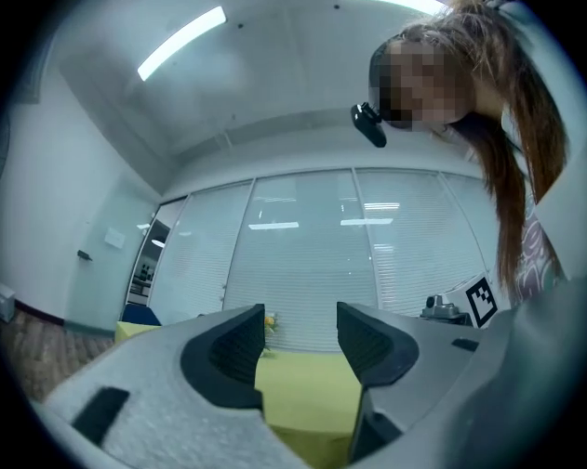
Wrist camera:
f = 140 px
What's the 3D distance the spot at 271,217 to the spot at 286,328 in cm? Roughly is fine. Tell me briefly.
Just about 88 cm.
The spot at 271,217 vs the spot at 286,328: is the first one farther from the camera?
Yep.
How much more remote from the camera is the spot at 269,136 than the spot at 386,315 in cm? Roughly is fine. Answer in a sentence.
The spot at 269,136 is farther by 198 cm.
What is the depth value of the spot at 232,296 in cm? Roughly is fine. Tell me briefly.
Estimated at 96 cm.
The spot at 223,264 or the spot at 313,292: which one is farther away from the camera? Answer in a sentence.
I think the spot at 223,264.
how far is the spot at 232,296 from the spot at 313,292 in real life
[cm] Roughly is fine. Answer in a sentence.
They're about 61 cm apart.
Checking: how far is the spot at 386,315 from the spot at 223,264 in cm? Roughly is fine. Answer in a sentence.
It comes to 124 cm.
